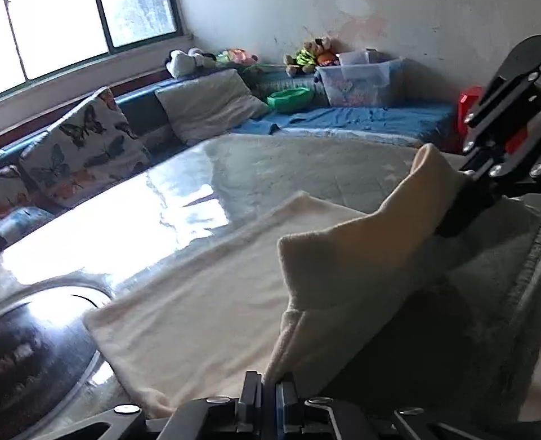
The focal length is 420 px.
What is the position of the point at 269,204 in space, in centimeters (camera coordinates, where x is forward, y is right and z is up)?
(52.7, -0.1, 2.0)

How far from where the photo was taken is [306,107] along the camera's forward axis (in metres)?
2.403

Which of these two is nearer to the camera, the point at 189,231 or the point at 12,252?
the point at 189,231

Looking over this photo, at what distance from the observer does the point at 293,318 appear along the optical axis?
0.158 metres

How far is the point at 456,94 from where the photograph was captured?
2035mm

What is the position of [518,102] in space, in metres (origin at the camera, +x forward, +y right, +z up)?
(0.209, 0.143, 0.074)

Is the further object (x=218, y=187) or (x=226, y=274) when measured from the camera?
(x=218, y=187)

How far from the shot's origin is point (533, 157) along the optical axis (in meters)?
0.176

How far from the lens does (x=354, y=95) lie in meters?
2.210

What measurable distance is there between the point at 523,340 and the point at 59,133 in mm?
2143

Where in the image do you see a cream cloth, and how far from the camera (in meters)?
[204,318], 0.329 meters

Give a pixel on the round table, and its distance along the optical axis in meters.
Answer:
(265, 166), 0.664 meters

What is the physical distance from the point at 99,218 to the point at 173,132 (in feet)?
6.196

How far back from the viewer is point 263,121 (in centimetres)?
233.7

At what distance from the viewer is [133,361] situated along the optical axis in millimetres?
294

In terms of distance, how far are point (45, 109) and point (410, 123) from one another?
231.4cm

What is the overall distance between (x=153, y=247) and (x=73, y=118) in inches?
71.17

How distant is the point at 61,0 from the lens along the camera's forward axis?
2.528m

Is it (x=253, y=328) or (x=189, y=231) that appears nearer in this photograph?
(x=253, y=328)
